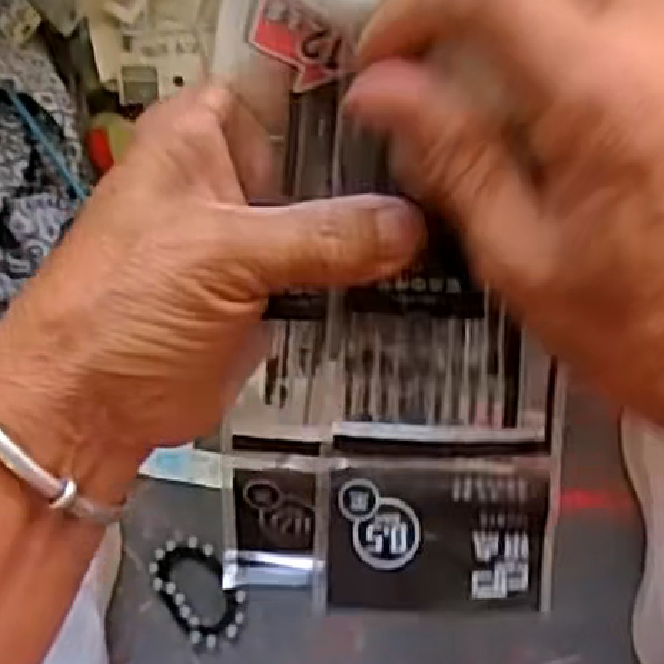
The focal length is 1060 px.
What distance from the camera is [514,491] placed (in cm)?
29.0

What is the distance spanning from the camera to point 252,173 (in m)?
0.279

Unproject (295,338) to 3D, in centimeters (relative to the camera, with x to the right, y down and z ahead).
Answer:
(-1.0, 0.2, 28.6)

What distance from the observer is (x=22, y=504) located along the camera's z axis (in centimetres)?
26.2

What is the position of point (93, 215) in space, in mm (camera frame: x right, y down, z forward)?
(-58, -28, 266)

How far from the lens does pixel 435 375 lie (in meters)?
0.283

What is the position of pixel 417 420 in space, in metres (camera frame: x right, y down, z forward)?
(0.023, 0.024, 0.284)

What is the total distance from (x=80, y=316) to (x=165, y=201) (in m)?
0.036

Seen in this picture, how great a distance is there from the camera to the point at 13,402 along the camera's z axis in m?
0.257

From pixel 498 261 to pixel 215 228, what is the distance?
0.220 feet

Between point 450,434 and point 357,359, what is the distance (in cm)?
3.2

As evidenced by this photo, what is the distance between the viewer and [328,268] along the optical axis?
0.858 feet

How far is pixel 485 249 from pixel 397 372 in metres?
0.054

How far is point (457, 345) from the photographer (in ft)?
0.923

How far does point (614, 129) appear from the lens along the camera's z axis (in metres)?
0.211

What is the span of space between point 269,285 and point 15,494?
8.2 centimetres

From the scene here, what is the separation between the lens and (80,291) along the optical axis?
25.5 cm
